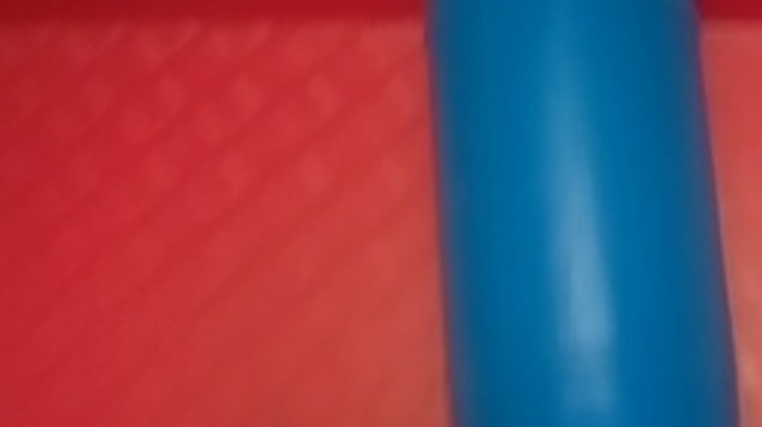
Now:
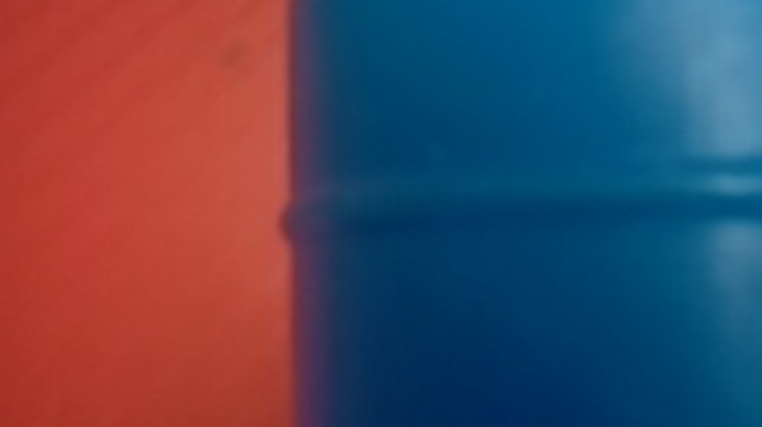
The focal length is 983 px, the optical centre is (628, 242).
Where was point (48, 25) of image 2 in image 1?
[66, 391]
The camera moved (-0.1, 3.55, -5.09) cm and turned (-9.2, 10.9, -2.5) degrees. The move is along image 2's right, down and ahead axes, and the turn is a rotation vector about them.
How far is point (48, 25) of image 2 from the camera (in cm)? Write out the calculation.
In image 1: (66, 391)
Lens distortion: too large to triangulate
Depth by eye ≈ 17.1 cm
